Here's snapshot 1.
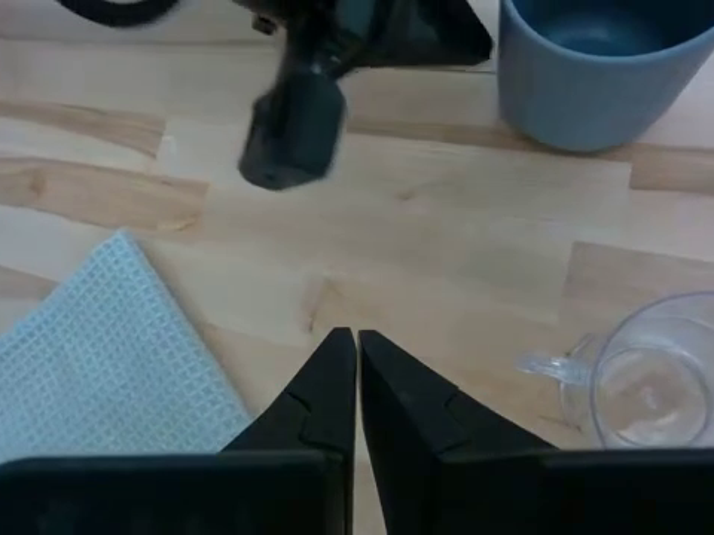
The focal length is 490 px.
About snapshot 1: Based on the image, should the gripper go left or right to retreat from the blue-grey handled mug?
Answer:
Left.
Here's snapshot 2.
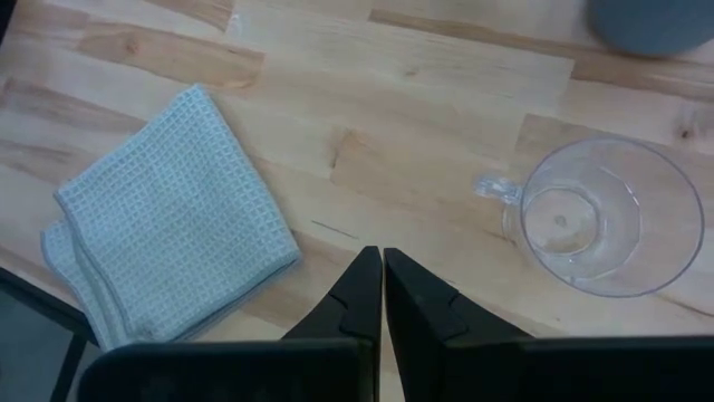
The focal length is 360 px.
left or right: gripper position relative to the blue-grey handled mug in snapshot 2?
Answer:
Left.
